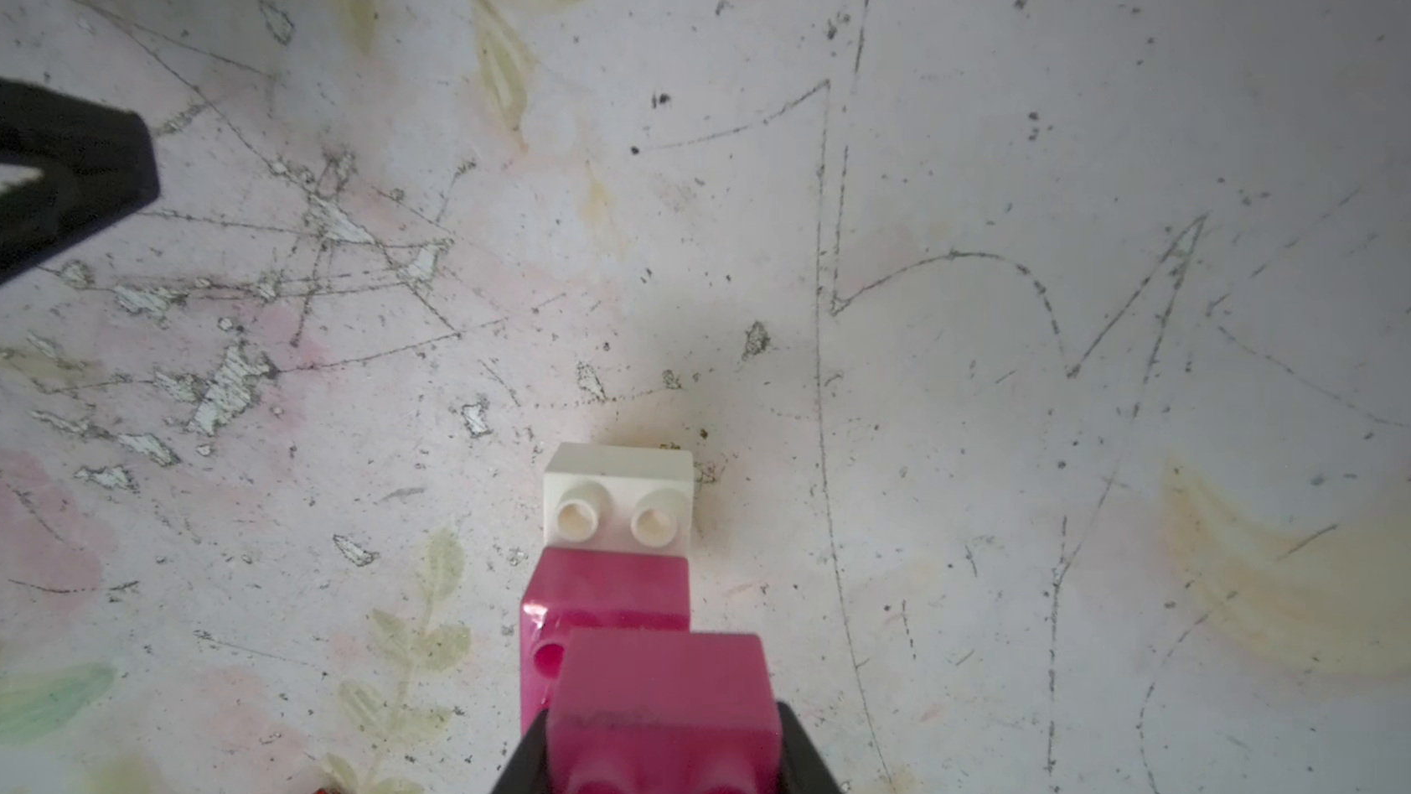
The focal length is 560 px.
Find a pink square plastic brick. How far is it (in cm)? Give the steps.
Location: (664, 717)
Edges: (551, 775), (775, 782)
Apparent span = sqrt((775 - 551)^2 + (782 - 775)^2) = 224 px
Actual span ≈ 3.1 cm
Distance = focal length * actual span / apparent span = 560 * 3.1 / 224 = 7.8 cm
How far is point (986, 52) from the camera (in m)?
0.14
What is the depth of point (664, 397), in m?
0.17
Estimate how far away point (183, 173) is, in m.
0.16
